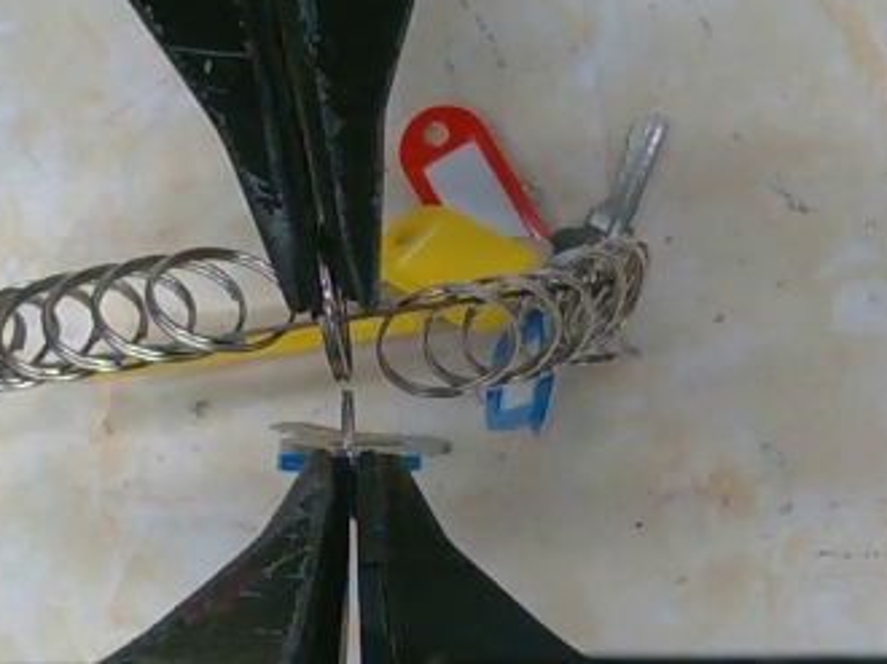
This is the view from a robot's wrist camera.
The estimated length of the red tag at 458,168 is 3.2 cm.
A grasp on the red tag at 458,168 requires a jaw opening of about 1.9 cm.
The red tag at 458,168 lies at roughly 24.6 cm from the camera.
